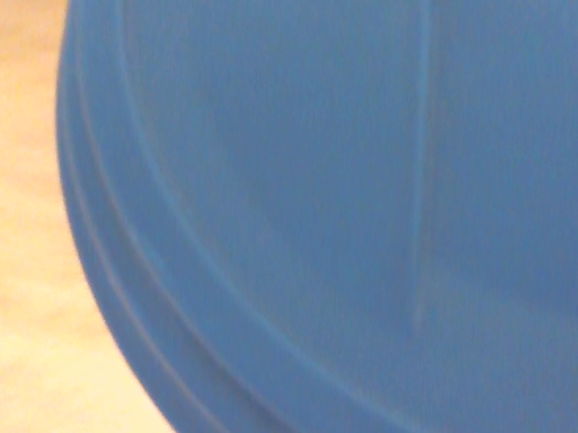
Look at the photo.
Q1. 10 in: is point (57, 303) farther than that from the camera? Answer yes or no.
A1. yes

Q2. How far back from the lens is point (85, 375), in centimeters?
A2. 39.1 cm or so.

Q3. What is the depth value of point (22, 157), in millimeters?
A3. It's roughly 418 mm from the lens.

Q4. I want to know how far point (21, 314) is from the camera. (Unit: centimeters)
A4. 39.7 cm.

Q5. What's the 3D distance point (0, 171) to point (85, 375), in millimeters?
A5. Roughly 96 mm in a straight line.

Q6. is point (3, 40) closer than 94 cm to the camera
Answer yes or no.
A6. yes

